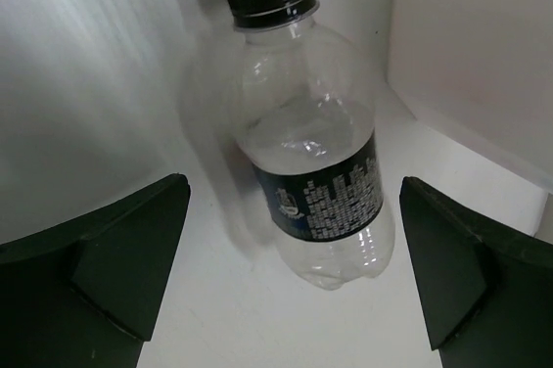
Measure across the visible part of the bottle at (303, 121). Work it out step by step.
True size ≈ 5.7 cm
Edges: (233, 132), (372, 111)
Apparent size = √((372 − 233)² + (132 − 111)²) = 141 px
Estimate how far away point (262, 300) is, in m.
0.244
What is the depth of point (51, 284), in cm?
7.3
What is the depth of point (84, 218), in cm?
9.8
